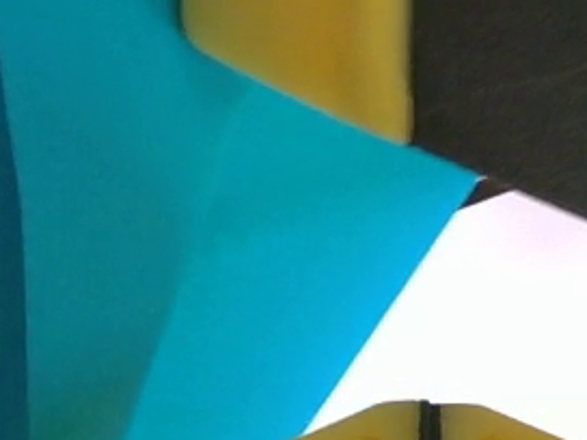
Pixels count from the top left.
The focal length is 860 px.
pixel [39, 415] depth (inches)	4.4
pixel [519, 307] camera range (inches)	6.4
pixel [385, 367] or pixel [111, 156] in front	pixel [111, 156]
pixel [398, 292] camera range (inches)	5.7
pixel [1, 136] distance from lens (inches)	4.1
pixel [281, 46] camera depth (inches)	3.8
3D distance between pixel [385, 367] and pixel [1, 136] (inches)	2.9
